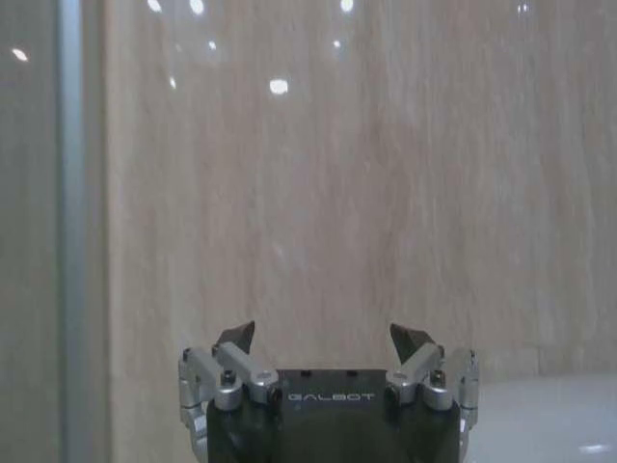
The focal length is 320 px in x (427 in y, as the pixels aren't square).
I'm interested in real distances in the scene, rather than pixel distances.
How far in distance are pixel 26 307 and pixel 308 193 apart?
329 mm

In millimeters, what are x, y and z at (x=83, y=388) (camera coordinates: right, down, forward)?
(-256, 127, 356)

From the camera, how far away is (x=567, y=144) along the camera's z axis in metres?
0.441

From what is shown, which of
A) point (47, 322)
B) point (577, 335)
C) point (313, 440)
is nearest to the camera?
point (313, 440)

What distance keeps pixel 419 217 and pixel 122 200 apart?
14.85 inches

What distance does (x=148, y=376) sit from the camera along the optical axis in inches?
14.34

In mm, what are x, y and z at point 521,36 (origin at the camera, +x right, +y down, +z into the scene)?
(308, -222, 447)

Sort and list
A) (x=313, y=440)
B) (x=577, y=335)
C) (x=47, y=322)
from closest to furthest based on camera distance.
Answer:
(x=313, y=440) → (x=47, y=322) → (x=577, y=335)

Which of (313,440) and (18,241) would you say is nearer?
(313,440)

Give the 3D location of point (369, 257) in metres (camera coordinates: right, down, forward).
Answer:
(0.079, 0.017, 0.407)

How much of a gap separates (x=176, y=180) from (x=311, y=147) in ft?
0.567

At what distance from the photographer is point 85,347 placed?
35.8 cm

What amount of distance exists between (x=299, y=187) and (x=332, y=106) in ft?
0.310

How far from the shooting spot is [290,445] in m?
0.104

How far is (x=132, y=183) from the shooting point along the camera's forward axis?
1.256 ft

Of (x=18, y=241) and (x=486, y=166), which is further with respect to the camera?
(x=486, y=166)

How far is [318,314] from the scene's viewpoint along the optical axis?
392 mm

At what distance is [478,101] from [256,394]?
0.453m

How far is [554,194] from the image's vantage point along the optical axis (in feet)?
1.430

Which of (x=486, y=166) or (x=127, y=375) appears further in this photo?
(x=486, y=166)

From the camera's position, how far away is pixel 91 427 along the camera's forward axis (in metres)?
0.354

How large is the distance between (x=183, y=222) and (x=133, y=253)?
0.064 metres

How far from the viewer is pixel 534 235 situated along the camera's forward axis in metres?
0.431
